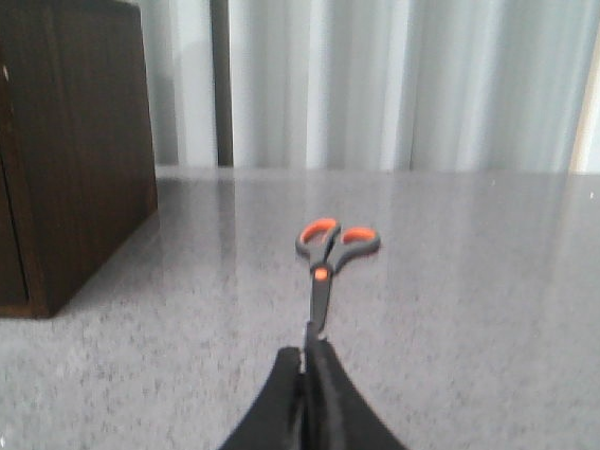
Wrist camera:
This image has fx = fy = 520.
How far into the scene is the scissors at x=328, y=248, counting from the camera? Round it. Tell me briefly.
19 inches or so.
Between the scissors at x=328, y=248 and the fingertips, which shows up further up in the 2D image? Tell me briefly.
The scissors at x=328, y=248 is further up in the 2D image.
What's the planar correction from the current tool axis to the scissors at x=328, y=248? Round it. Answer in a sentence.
In the gripper's own frame, pointing the fingers straight at the scissors at x=328, y=248 calls for a shift of 1 inch to the right and 4 inches down.
